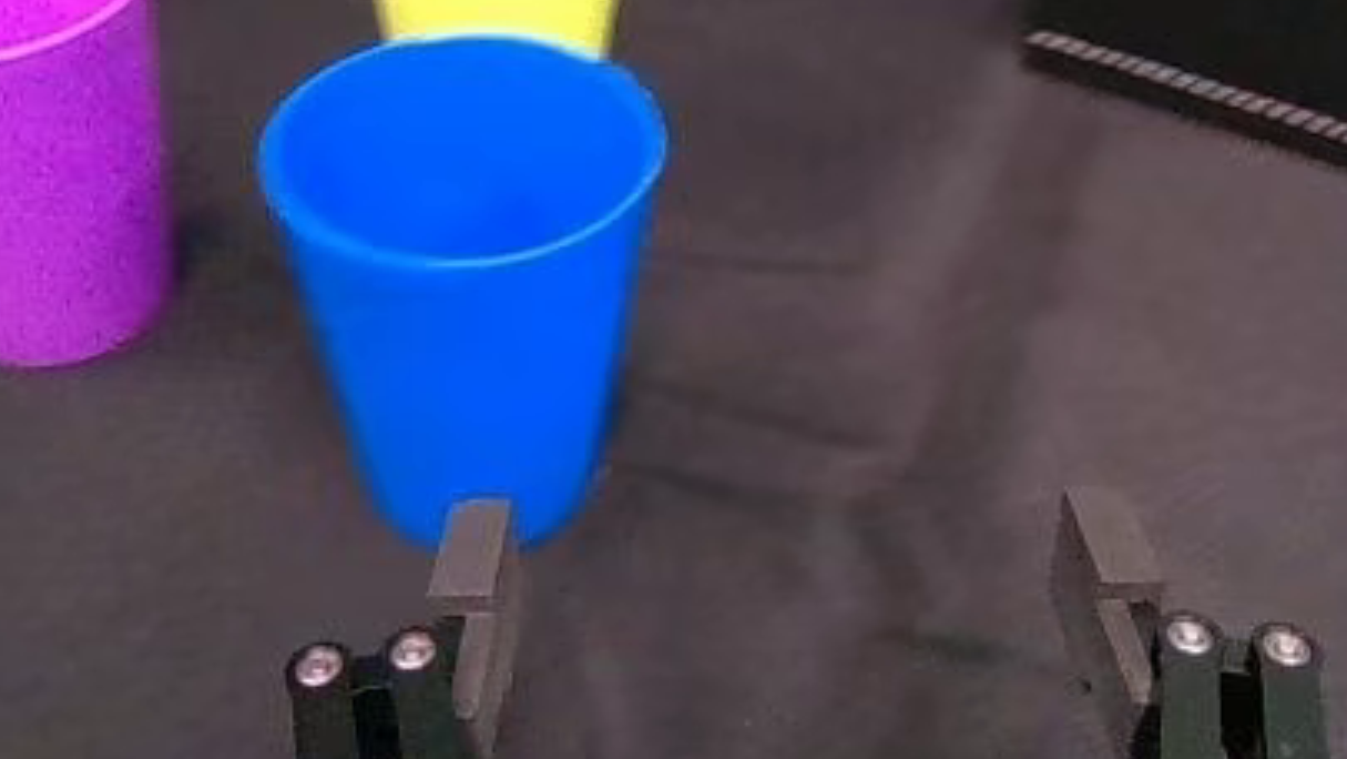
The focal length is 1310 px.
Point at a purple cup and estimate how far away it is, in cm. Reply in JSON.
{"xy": [8, 184], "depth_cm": 23.7}
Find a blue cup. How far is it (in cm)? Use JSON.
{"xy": [460, 184], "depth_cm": 25.3}
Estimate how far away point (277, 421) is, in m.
0.270
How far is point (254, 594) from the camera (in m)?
0.237
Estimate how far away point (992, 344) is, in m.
0.304
